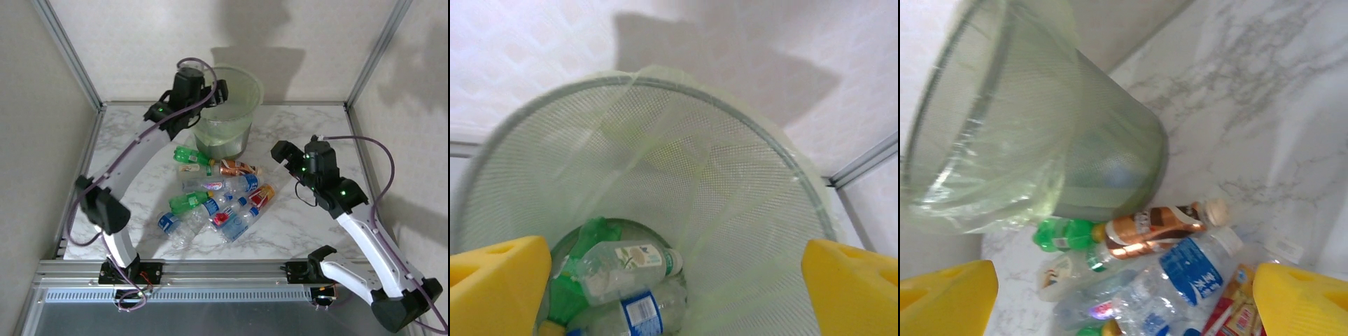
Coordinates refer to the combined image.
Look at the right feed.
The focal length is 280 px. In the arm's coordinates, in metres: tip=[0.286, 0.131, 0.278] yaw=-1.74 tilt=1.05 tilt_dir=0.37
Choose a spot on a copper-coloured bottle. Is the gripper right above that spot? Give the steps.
Copper-coloured bottle: pixel (1159, 227)
Going straight down, the gripper lands at: (1302, 285)
Offset right in the picture ≈ -0.132 m
Offset up in the picture ≈ 0.069 m
Picture right, in the arm's axes = (cos(yaw), sin(yaw)) = (cos(-1.74), sin(-1.74)) = (-0.168, -0.986)
Picture up, in the arm's axes = (-sin(yaw), cos(yaw)) = (0.986, -0.168)
Move = offset right × picture right + offset up × picture up = -0.132 × (-0.168, -0.986) + 0.069 × (0.986, -0.168) = (0.090, 0.119) m
Target = tip + move = (0.286, 0.131) + (0.090, 0.119) = (0.376, 0.250) m
Distance to move = √(0.090² + 0.119²) = 0.149 m
Lined up (within 0.02 m)? 0.149 ≥ 0.02, so no
